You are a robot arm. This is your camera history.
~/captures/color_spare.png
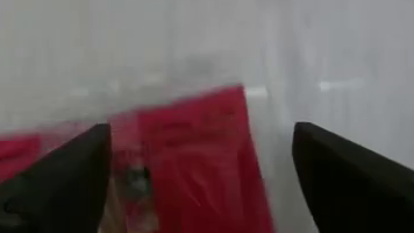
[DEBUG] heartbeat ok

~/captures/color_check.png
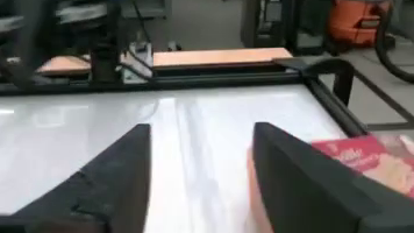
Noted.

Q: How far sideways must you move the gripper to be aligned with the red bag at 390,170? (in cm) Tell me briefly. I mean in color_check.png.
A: About 20.6cm right, I think.
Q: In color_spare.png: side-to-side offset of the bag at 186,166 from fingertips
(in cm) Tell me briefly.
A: 0.4cm left, approximately.
